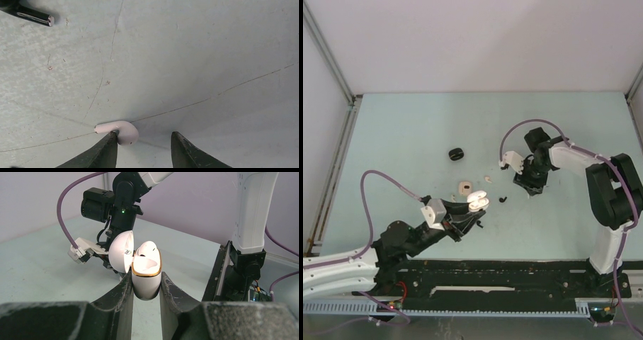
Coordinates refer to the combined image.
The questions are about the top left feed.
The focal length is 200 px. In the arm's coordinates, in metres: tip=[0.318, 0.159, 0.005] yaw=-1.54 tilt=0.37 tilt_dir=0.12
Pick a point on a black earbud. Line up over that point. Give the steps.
Black earbud: at (20, 10)
Spot straight below the gripper: (143, 133)
Error right in the image ≈ -0.061 m
Error up in the image ≈ 0.085 m
Image right, in the arm's axes = (cos(yaw), sin(yaw)) = (cos(-1.54), sin(-1.54)) = (0.031, -1.000)
Image up, in the arm's axes = (-sin(yaw), cos(yaw)) = (1.000, 0.031)
Move = error right · image right + error up · image up = -0.061 · (0.031, -1.000) + 0.085 · (1.000, 0.031) = (0.083, 0.064) m
Goal = tip + move = (0.318, 0.159) + (0.083, 0.064) = (0.401, 0.223) m
Length of the move = √(0.083² + 0.064²) = 0.105 m
Lined up before the move (within 0.02 m)? 0.105 ≥ 0.02, so no
